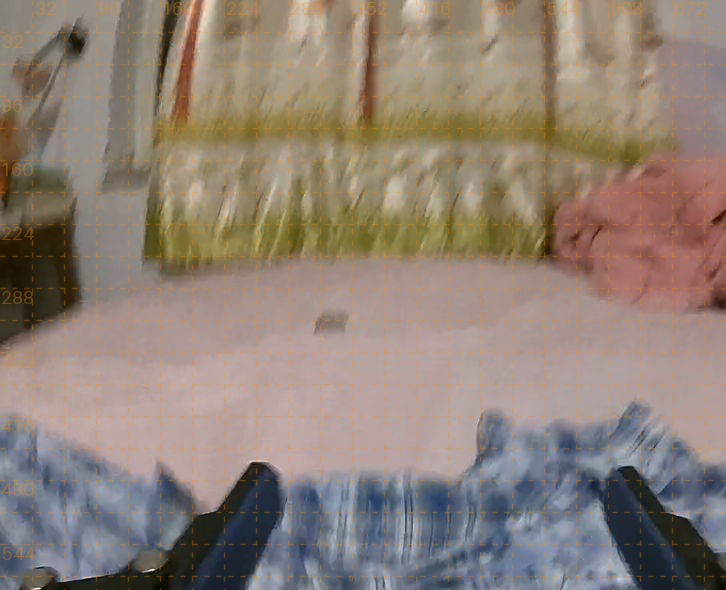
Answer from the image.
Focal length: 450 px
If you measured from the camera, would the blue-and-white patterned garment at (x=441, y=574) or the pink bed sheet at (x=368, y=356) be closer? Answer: the blue-and-white patterned garment
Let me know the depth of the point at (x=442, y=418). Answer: about 43.2 cm
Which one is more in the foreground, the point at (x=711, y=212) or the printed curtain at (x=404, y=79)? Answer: the point at (x=711, y=212)
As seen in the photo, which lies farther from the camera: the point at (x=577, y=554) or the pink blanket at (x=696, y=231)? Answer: the pink blanket at (x=696, y=231)
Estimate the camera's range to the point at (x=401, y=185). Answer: about 120.9 cm
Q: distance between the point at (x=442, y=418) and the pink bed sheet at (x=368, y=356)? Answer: about 18.6 cm
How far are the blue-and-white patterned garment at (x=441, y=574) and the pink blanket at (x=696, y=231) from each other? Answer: about 96.8 cm
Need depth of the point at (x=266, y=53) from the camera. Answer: about 108.8 cm
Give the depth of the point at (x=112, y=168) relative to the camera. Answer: about 130.9 cm
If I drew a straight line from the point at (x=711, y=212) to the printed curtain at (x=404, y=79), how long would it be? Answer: about 85.3 cm
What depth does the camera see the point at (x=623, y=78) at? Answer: about 106.3 cm
